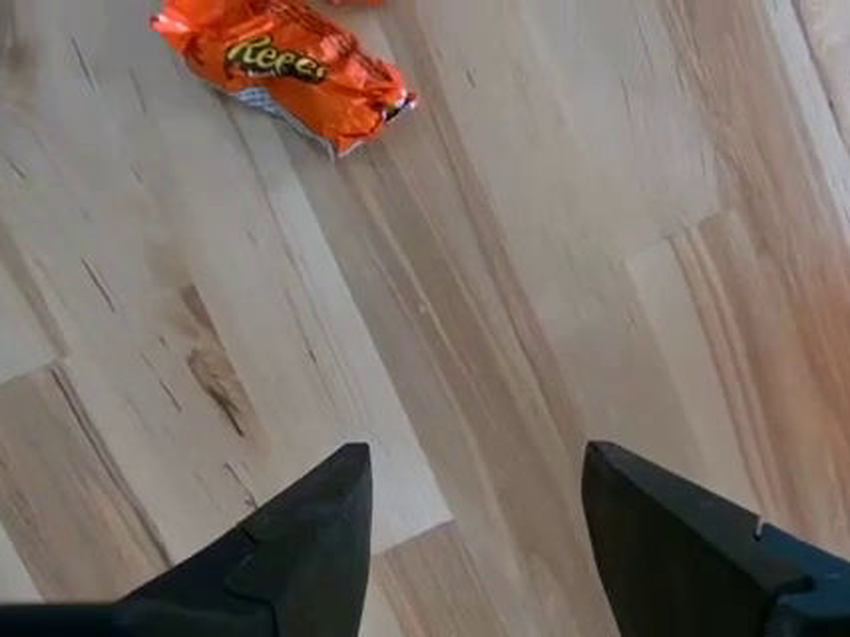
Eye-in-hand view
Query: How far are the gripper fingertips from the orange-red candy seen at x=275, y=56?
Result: 5.5 in
